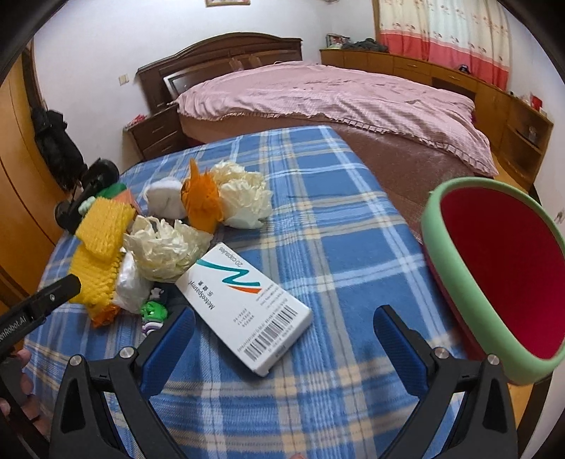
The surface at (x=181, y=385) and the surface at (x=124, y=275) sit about 4 inches from each other.
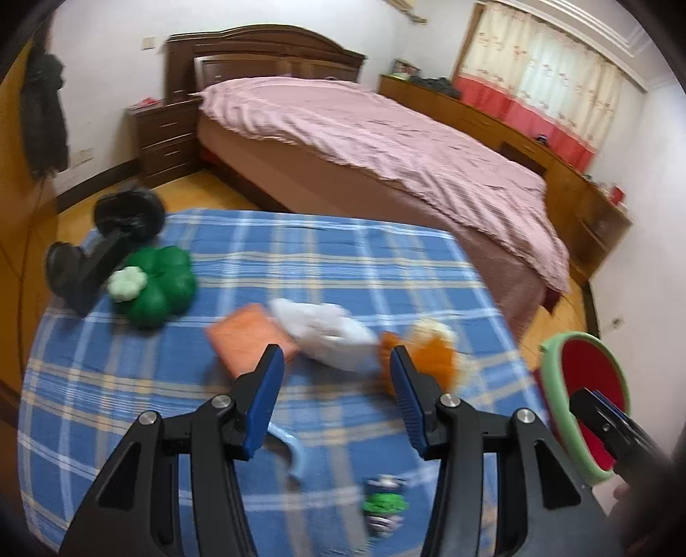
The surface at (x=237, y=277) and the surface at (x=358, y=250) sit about 6 inches from each other.
